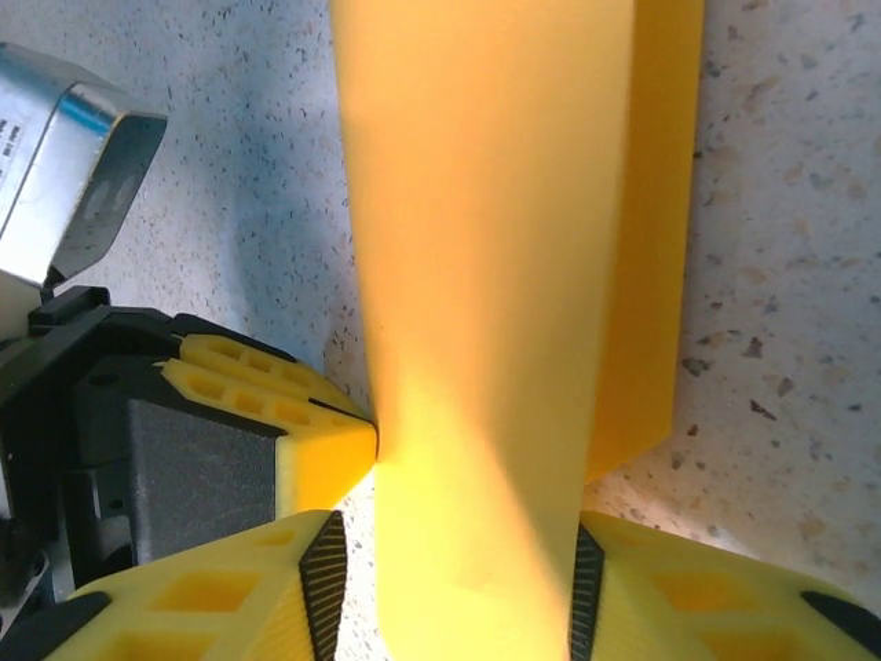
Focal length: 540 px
Query: Gripper-frame vertical error to the yellow block at (485, 109)? Tell me briefly.
Result: 6.6 centimetres up in the wrist view.
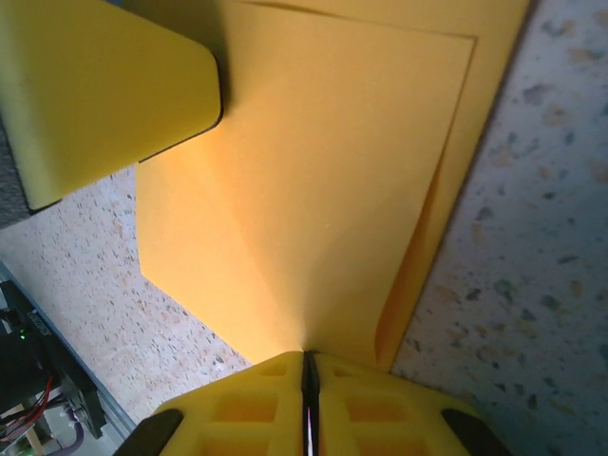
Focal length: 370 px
Query: Gripper-frame vertical error to the yellow block at (104, 89)? Tell me briefly.
Result: 6.6 centimetres up in the wrist view.
